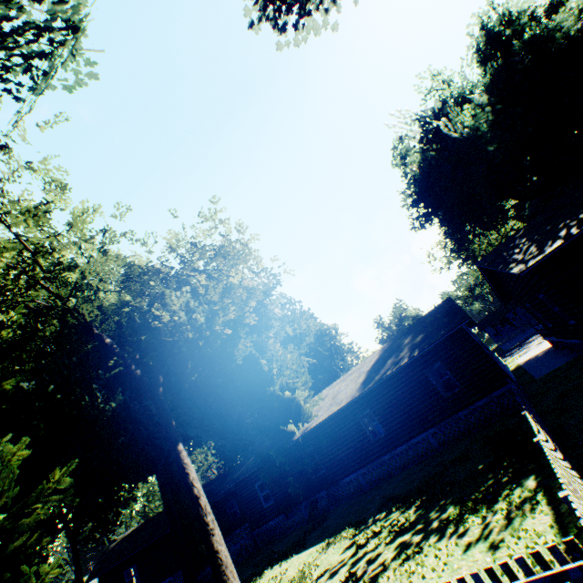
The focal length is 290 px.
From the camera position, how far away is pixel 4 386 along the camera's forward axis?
12.5m

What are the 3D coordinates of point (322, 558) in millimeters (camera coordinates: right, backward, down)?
(1203, -11492, 10540)

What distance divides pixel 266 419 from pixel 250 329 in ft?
22.3

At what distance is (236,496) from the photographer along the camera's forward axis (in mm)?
30844

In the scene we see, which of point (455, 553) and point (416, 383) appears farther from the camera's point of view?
point (416, 383)

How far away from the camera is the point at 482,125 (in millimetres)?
23750

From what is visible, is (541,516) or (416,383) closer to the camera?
(541,516)

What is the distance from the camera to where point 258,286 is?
876 inches

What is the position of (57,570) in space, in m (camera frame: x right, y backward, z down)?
(-6.51, -8.12, 7.78)

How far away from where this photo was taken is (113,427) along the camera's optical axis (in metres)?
16.6

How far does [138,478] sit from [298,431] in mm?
10471

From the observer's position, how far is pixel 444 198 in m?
27.3

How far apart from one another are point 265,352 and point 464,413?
42.2 ft

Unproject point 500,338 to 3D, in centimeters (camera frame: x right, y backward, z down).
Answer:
(4545, -6338, 1020)

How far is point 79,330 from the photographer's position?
16.0 m

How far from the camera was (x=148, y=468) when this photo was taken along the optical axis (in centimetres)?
2188

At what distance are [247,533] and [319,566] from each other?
12752 millimetres

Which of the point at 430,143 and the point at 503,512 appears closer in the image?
the point at 503,512

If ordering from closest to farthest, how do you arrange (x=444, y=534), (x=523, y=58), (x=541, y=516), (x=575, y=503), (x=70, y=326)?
(x=575, y=503)
(x=541, y=516)
(x=444, y=534)
(x=70, y=326)
(x=523, y=58)

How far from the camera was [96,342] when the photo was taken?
20.4 m

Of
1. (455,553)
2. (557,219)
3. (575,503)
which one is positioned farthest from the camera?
(557,219)

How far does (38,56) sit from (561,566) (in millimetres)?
17336

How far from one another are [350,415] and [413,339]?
6186 mm
